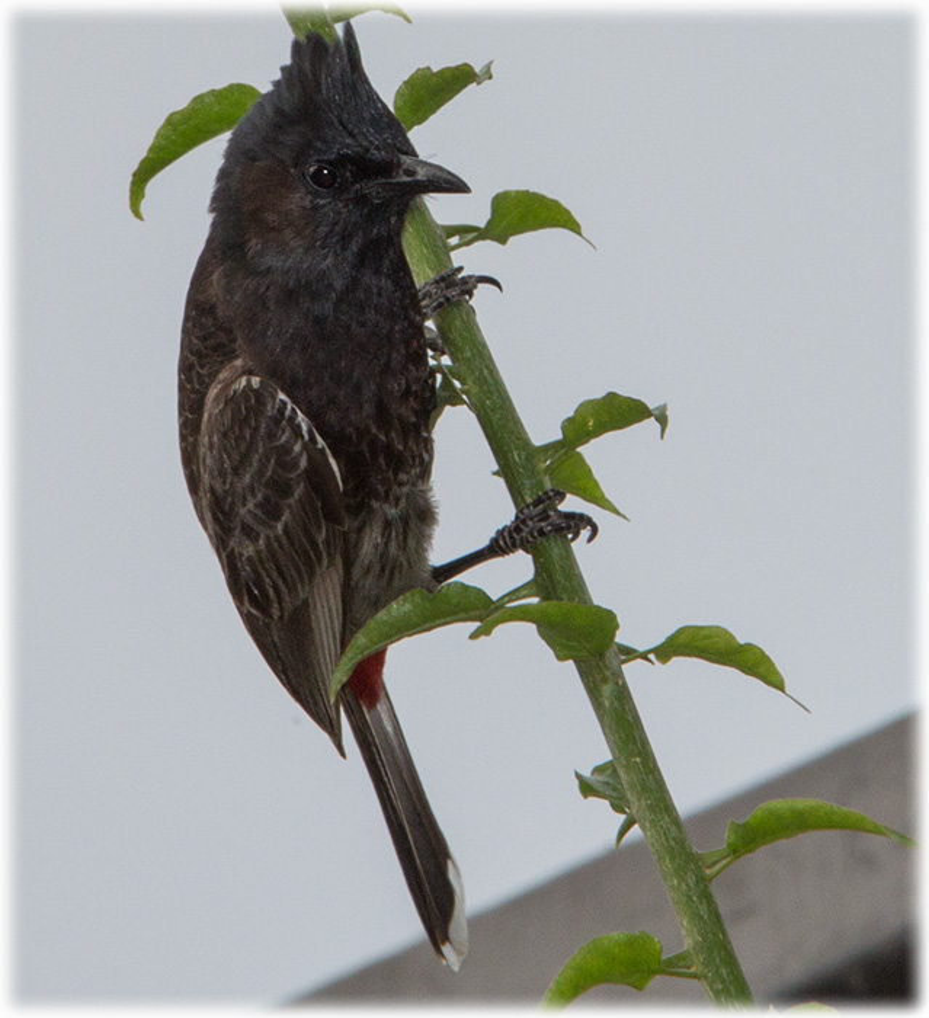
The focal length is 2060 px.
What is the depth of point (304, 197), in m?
0.466
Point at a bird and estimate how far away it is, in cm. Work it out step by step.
Position in the image: (330, 415)
Opposite edges: (294, 44), (454, 967)
Span in pixels = √((454 − 294)² + (967 − 44)²) = 937 px
Real span ≈ 21.3 cm
Distance from the camera = focal length × real span / span in pixels = 2060 × 21.3 / 937 = 46.8 cm
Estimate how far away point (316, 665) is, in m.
0.477
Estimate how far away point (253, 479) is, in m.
0.467
